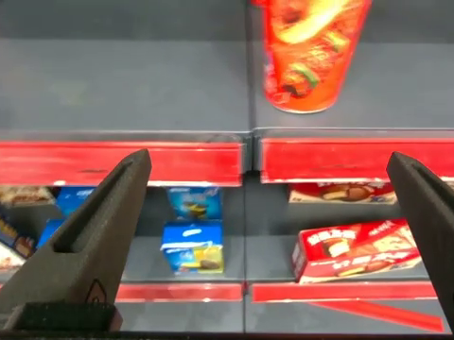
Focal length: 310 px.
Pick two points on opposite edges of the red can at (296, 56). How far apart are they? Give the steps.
Real size ≈ 6.8 cm
Endpoints: (266, 56), (352, 56)
Apparent size = 352 - 266 = 86 px
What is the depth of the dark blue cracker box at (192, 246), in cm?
49.8
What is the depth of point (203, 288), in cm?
57.9
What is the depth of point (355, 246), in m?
0.520
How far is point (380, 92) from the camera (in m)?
0.295
